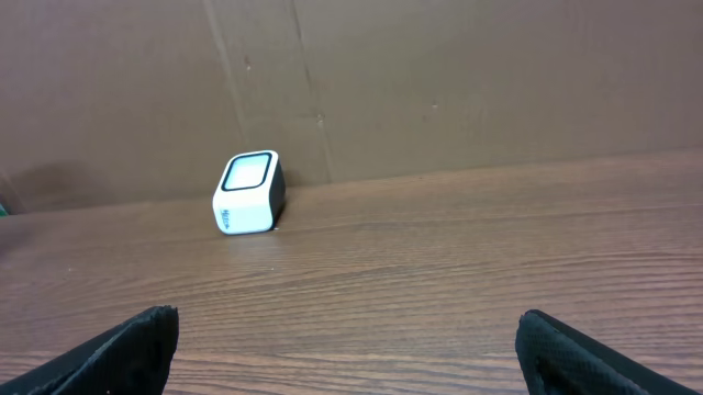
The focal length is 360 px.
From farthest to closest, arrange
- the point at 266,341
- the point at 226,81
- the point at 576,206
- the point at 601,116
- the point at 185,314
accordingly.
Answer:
the point at 226,81 → the point at 601,116 → the point at 576,206 → the point at 185,314 → the point at 266,341

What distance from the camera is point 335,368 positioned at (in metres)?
0.30

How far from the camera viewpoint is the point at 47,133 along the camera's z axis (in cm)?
72.2

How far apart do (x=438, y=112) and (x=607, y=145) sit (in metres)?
0.27

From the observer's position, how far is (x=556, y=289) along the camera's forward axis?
331mm

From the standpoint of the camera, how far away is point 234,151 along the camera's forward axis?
666 mm

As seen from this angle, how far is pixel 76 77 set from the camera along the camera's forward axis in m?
0.65

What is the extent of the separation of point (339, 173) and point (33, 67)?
1.988 feet

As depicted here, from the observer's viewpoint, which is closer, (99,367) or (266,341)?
(99,367)

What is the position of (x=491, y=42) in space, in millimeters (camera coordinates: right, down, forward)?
(207, -223, 513)

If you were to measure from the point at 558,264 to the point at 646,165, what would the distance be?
286 mm

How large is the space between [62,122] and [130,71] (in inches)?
8.30

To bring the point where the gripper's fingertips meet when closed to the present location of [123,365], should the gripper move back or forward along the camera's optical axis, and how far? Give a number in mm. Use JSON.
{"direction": "back", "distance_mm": 21}

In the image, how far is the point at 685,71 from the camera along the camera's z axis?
0.49 meters

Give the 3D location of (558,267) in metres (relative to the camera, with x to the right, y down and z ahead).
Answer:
(0.211, 0.072, 0.356)

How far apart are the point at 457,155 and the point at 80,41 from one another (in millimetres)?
684

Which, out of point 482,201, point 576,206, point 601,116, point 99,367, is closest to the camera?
point 99,367

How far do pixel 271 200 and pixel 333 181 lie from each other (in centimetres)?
15.9

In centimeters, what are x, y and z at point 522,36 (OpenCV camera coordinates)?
(24.7, -22.7, 50.3)

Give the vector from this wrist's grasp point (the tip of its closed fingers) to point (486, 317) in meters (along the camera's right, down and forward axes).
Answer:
(0.123, 0.074, 0.222)

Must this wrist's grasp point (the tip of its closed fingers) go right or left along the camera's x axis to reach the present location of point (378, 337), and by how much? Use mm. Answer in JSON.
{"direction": "right", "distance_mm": 27}

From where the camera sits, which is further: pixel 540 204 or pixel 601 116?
pixel 601 116

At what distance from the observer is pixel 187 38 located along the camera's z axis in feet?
1.92

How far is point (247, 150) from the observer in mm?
660

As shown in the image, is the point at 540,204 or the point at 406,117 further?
the point at 406,117

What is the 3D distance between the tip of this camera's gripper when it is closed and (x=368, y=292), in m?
0.29

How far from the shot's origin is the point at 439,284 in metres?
0.36
